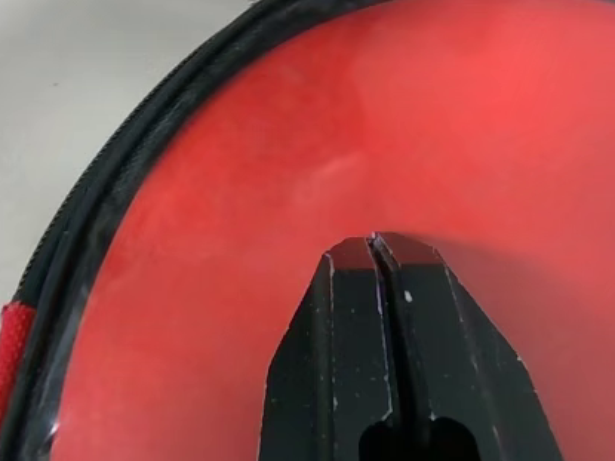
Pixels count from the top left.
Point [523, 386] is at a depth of 65 mm.
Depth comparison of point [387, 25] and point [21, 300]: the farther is point [387, 25].
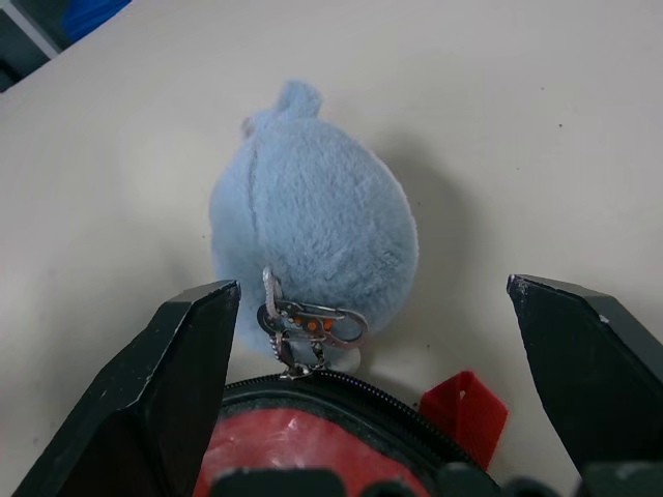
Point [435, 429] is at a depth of 120 mm.
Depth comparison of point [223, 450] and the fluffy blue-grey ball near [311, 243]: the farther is point [223, 450].
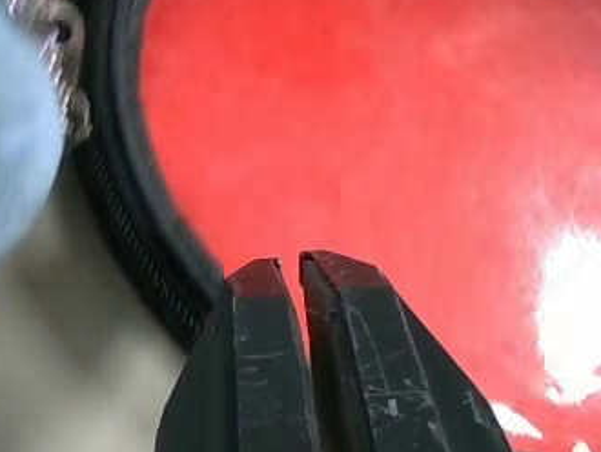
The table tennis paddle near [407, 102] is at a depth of 163 mm.
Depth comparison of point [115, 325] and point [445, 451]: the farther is point [115, 325].
